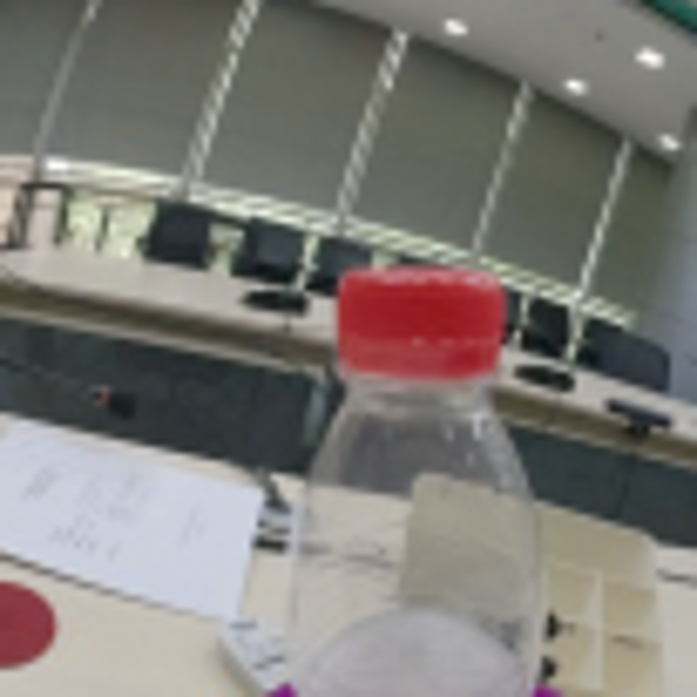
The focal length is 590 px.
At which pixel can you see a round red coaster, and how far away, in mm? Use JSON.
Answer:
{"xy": [3, 625], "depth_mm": 323}

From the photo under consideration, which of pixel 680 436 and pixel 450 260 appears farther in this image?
pixel 450 260

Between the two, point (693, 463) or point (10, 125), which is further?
point (10, 125)

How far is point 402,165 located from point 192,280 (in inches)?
135.75

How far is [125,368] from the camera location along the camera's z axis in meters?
1.901

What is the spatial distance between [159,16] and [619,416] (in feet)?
15.391

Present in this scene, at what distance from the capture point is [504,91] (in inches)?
202.19

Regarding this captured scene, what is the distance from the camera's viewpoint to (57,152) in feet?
14.177

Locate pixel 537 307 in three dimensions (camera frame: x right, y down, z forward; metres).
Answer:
(1.803, -0.431, 5.508)

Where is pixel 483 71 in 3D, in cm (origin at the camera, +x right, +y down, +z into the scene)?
(117.3, -267.2, 504.5)

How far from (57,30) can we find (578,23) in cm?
409.4

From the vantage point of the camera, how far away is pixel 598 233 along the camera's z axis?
570.1 cm

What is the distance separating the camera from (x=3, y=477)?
1.598 ft

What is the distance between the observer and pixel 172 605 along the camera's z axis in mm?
399

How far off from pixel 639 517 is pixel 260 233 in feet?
11.069

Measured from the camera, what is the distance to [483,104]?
513.2 cm

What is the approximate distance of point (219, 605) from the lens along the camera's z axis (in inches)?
16.32

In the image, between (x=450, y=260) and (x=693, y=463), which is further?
(x=450, y=260)

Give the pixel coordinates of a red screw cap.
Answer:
[422,328]
